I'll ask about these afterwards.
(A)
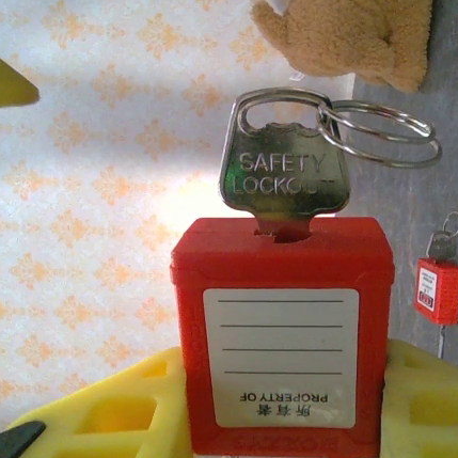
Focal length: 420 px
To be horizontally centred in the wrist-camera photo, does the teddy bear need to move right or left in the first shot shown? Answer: left
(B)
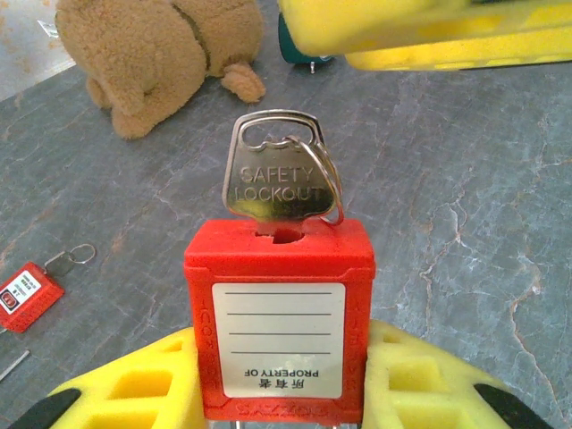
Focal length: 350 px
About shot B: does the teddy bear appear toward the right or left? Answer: left
